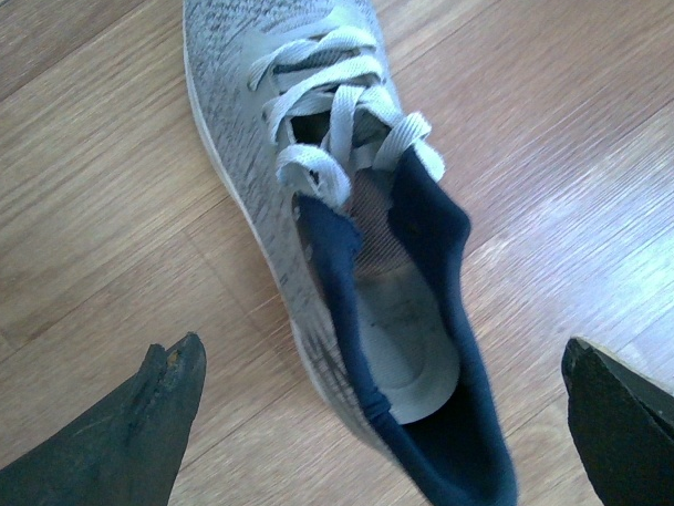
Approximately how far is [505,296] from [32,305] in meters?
0.264

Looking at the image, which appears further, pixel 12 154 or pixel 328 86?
pixel 12 154

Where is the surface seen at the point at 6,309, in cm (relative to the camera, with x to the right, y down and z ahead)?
(-18.0, 3.1, 23.9)

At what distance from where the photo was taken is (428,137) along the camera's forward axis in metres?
0.242

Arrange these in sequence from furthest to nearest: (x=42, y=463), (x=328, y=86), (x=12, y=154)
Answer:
(x=12, y=154), (x=328, y=86), (x=42, y=463)

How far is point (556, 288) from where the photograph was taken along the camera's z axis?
10.03 inches

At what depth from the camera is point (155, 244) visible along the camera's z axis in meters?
0.240

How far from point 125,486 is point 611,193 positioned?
273mm

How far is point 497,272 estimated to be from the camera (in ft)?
0.828

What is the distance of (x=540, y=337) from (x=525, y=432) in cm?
5.9

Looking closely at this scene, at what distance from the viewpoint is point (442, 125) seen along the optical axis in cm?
24.2

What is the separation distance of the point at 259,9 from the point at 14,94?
0.457 ft

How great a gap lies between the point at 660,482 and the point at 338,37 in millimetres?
170

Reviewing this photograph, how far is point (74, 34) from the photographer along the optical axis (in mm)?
225

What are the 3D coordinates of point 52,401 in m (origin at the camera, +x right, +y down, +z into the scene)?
(-0.160, 0.083, 0.246)

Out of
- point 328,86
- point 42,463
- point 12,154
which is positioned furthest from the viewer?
point 12,154

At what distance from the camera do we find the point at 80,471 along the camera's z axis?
0.198 ft

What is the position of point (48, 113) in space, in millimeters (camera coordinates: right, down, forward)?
(-150, -72, 228)

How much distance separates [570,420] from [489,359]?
0.172 m

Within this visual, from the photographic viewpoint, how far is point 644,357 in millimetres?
261

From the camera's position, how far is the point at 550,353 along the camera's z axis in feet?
0.845

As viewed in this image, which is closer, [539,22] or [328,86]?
[328,86]
